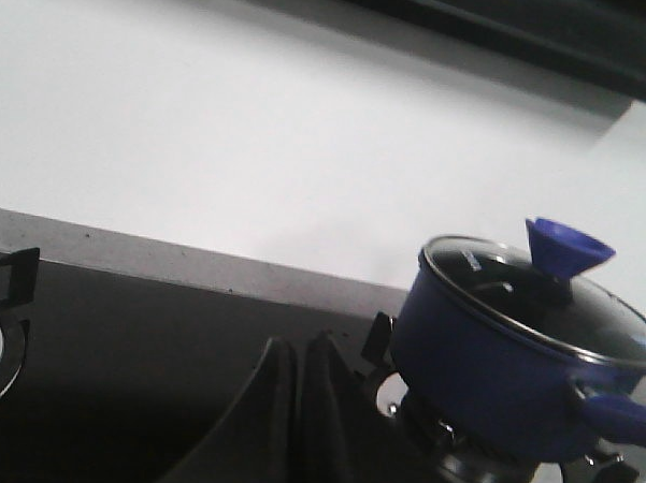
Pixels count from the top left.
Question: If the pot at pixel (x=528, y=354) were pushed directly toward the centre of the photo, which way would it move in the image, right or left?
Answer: Left.

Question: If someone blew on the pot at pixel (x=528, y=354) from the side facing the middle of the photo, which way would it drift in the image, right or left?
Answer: Right.

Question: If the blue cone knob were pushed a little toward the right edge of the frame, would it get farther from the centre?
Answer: Yes.

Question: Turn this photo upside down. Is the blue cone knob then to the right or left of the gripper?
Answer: Left.

